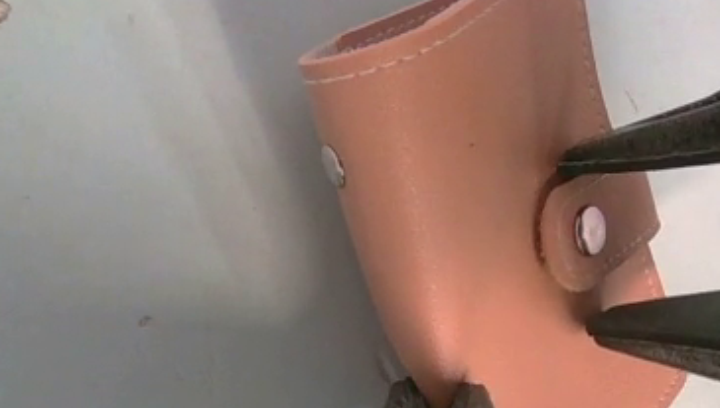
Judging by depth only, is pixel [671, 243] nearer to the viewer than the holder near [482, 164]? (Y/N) N
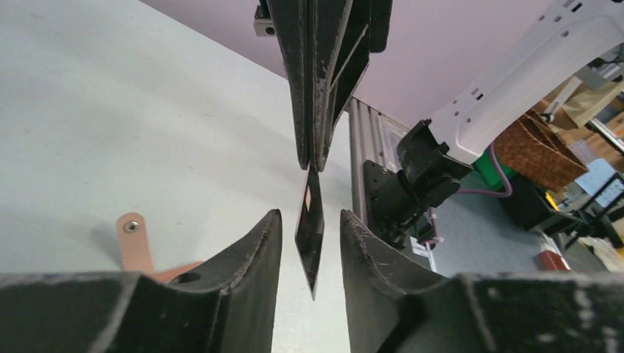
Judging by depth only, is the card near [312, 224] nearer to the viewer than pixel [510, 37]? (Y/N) Y
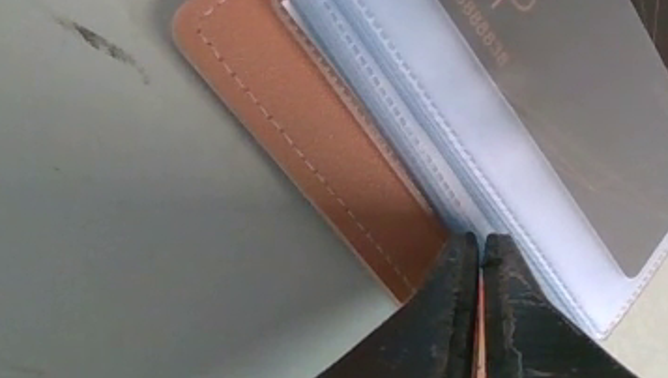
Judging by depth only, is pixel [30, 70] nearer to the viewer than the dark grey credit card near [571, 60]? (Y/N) Y
